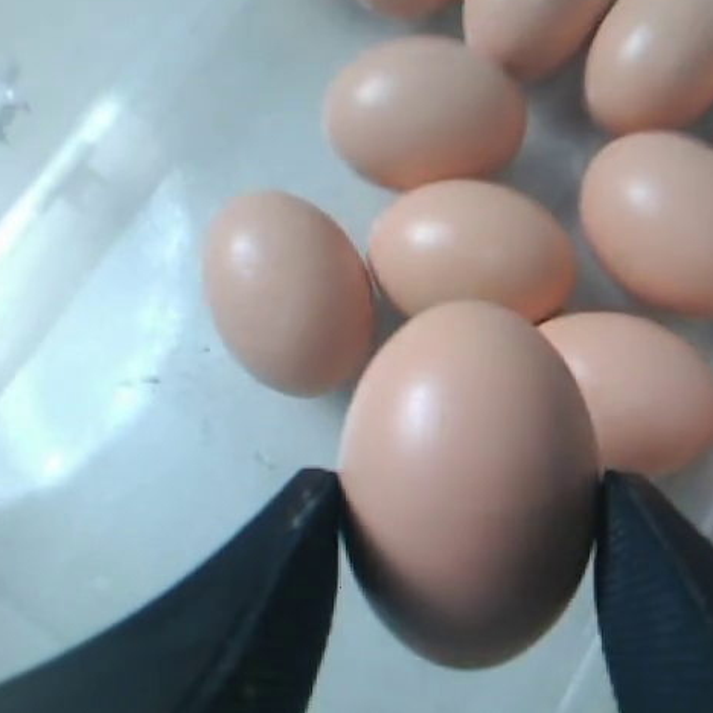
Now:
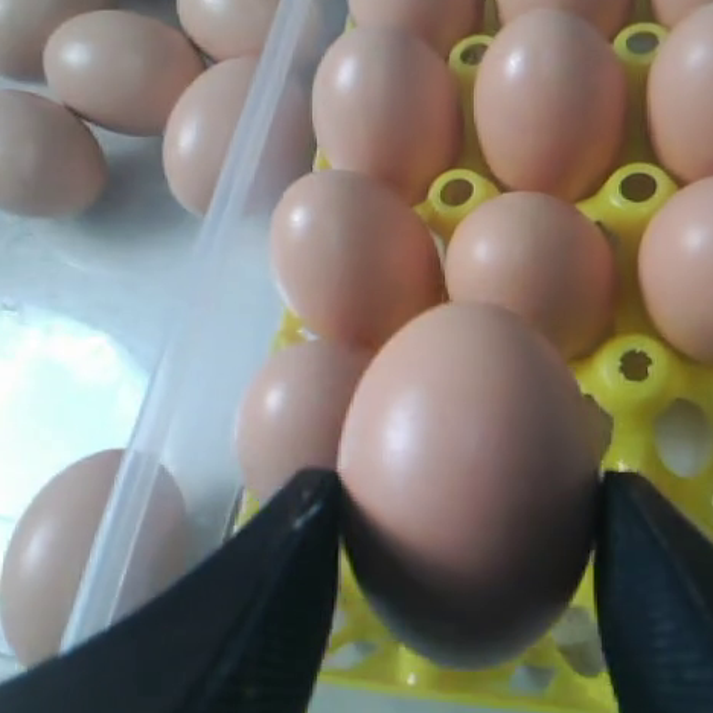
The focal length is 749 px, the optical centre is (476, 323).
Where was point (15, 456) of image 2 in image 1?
hidden
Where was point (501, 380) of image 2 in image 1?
moved
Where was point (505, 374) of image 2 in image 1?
moved
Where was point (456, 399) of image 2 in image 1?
moved
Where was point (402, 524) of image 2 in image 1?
moved
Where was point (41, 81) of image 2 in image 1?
[395, 189]
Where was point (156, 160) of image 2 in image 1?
hidden
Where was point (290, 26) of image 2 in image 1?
out of view
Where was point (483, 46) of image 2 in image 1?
out of view
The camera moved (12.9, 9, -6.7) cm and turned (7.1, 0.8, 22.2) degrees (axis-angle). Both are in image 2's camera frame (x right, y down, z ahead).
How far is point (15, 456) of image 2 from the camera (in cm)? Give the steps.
Match in image 1: hidden, so can't triangulate
Estimated depth ≈ 25.1 cm
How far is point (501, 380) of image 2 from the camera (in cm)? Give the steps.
Match in image 1: it moved, so can't triangulate
Estimated depth ≈ 10.4 cm
